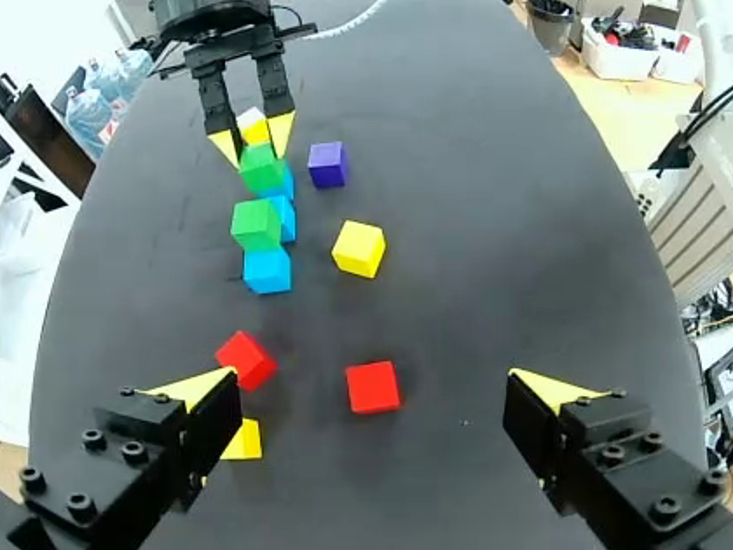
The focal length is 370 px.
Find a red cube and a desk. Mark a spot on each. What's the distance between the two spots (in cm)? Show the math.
Red cube: at (374, 388), depth ≈ 22.3 cm
Desk: at (496, 215), depth ≈ 31.0 cm
Offset across the image ≈ 15.9 cm
Depth offset = 31.0 - 22.3 = 8.7 cm
Distance = sqrt(offset across the image^2 + depth offset^2) = sqrt(15.9^2 + 8.7^2) = 18.1 cm
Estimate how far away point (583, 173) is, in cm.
31.9
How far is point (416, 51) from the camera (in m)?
0.458
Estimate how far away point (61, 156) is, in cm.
140.8
